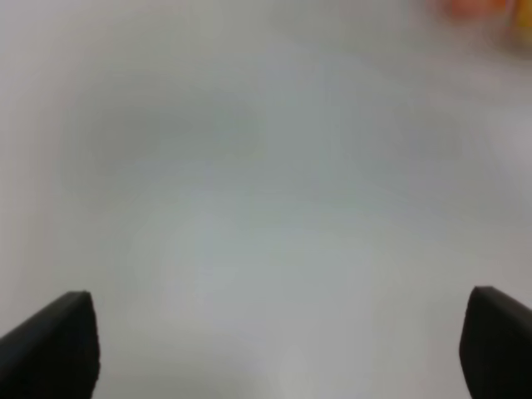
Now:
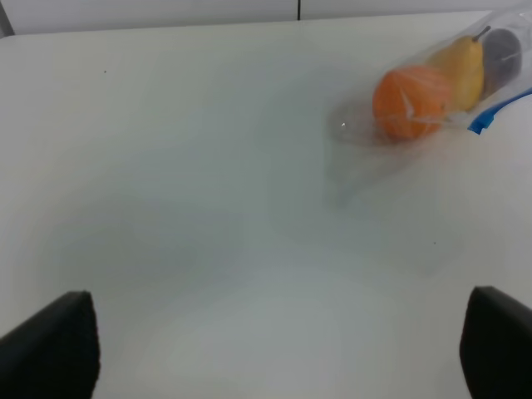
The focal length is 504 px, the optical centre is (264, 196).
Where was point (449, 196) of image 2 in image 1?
[517, 165]
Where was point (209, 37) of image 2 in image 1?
out of view
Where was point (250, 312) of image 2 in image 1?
[272, 276]
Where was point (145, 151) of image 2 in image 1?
[171, 54]
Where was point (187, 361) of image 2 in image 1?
[199, 322]
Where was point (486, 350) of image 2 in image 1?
on the gripper
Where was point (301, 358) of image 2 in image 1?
[321, 338]
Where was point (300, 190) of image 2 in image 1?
[345, 133]
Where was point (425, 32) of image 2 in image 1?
out of view
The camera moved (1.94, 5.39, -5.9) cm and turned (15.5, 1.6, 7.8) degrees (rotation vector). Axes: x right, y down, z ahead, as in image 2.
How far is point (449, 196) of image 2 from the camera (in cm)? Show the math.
In image 1: (517, 165)
Lens distortion: small
Corrected for the turn = (517, 165) rotated by (-15.5, -1.6, -7.8) degrees = (505, 268)
Parallax in y = 268 - 196 = 72 px
Pixels from centre = 268 - 196 = 72 px
Depth = (focal length · move down - pixels from centre · move ahead) / parallax = (504 · 5.39 - 72 · (-5.9)) / 72 = (2716.56 - (-424.8)) / 72 = 3141.36 / 72 = 43.6 cm
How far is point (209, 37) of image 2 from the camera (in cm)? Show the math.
In image 1: out of view, so can't triangulate
Depth by eye ≈ 63.1 cm
